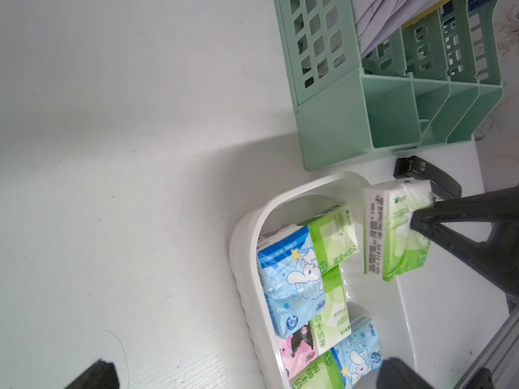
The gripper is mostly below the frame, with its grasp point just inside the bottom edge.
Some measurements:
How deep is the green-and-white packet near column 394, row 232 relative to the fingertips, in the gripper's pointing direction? About 12.5 centimetres
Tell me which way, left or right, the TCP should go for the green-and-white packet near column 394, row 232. Right
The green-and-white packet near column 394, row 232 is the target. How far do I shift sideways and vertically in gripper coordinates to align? Right 11.3 centimetres and down 2.1 centimetres
